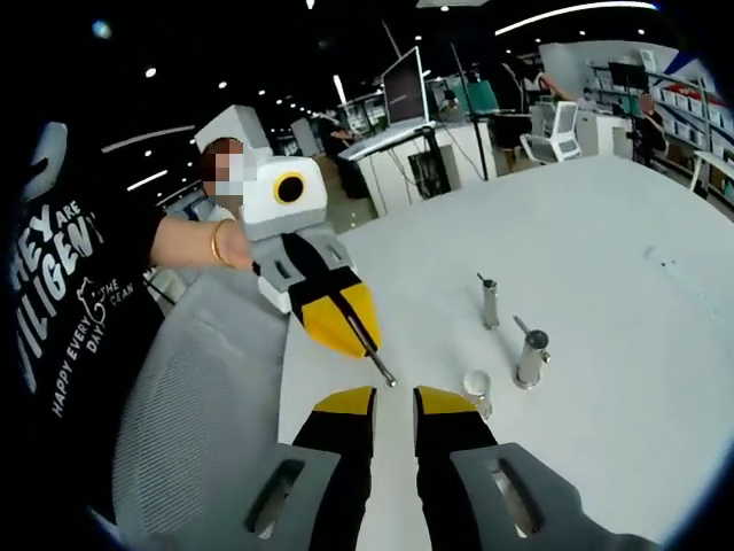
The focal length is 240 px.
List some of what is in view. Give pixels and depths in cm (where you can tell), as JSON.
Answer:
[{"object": "bare pin", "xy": [478, 392], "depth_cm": 13.8}, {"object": "cotter pin", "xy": [377, 362]}]

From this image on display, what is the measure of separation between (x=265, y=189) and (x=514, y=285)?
292mm

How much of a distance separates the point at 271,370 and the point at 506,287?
34.7 centimetres

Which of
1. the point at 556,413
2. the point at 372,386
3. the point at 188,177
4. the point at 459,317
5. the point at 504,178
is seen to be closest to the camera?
the point at 556,413

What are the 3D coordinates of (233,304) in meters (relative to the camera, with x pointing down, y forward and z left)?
(0.039, 0.332, 0.234)

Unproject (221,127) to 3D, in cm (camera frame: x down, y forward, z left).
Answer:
(-260.6, 287.5, 273.7)

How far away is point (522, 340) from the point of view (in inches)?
8.57

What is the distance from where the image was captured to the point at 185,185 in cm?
334.1

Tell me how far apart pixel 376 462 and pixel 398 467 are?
2.1 centimetres

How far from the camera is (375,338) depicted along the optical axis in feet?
0.483

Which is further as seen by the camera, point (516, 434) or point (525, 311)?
point (525, 311)

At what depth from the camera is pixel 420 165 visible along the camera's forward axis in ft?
7.533

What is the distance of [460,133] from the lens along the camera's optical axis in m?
1.679

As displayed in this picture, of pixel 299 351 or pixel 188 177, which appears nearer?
pixel 299 351

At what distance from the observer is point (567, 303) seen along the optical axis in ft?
0.733

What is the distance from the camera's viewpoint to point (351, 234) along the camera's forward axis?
1.835 feet

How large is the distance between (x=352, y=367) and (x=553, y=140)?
6.922 ft

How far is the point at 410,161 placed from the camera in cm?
185.4
